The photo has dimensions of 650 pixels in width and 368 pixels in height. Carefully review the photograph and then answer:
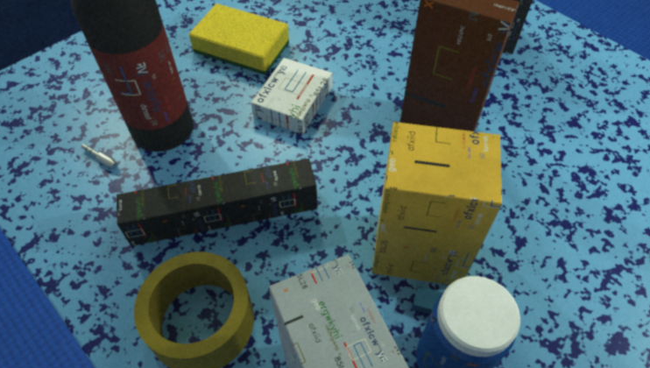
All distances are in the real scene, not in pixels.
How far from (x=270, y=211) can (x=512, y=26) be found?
16.04 inches

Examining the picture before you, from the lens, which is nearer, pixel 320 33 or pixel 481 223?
pixel 481 223

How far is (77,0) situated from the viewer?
47.8 cm

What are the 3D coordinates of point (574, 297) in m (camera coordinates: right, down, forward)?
(0.248, 0.113, 0.524)

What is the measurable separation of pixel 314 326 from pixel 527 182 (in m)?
0.367

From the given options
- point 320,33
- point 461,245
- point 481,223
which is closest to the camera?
point 481,223

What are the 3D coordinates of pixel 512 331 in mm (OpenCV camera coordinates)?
(137, 108, 383)

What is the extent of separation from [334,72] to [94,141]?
0.317 m

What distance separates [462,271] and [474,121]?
0.612 feet

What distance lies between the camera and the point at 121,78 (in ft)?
1.761

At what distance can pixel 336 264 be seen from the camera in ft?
1.208

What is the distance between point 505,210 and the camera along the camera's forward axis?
1.912 feet

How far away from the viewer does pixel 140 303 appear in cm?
47.1

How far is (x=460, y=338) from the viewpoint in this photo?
380mm

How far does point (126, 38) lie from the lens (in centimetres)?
49.9

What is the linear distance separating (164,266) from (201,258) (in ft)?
0.112

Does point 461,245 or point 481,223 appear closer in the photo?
point 481,223

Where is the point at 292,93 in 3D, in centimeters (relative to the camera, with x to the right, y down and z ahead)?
(-4.0, -11.2, 65.2)

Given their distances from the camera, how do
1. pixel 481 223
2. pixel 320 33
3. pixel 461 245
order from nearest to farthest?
pixel 481 223
pixel 461 245
pixel 320 33

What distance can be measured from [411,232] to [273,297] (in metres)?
0.158

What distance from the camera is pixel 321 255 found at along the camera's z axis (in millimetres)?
552

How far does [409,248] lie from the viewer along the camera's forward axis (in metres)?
0.485
